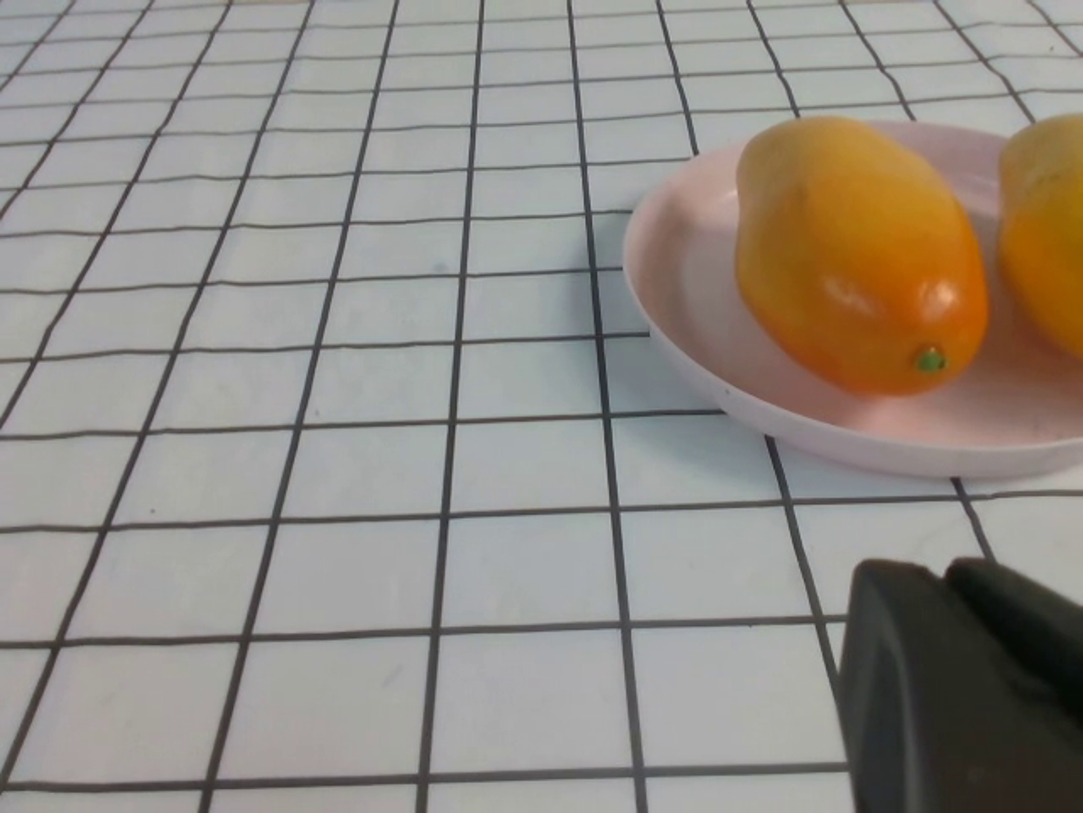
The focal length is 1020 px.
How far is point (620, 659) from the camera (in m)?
0.26
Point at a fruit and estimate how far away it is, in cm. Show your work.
Pixel: (858, 253)
Endpoints: (736, 255), (980, 255)
Span in pixels = 980 - 736 = 244 px
Real span ≈ 6.9 cm
Distance from the camera = focal length · real span / span in pixels = 1020 · 6.9 / 244 = 28.8 cm
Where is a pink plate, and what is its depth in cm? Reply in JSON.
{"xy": [1006, 419], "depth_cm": 31.0}
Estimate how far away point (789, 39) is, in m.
0.53
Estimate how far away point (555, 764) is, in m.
0.24
